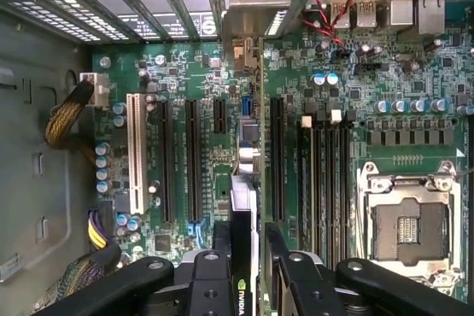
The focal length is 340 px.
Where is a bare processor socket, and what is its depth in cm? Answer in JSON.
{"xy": [411, 219], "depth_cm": 24.4}
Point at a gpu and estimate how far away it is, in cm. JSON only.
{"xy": [243, 207], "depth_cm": 15.3}
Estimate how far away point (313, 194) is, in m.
0.246
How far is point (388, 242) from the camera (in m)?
0.245
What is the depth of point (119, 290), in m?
0.093
